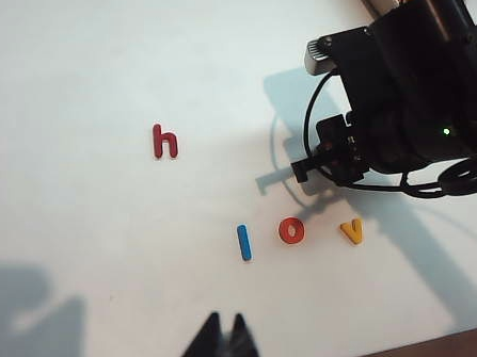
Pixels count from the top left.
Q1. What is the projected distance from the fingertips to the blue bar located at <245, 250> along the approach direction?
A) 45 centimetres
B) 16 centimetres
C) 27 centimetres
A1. C)

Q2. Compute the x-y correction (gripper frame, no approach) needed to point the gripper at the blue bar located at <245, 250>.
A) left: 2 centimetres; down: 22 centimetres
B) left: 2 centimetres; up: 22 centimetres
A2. A)

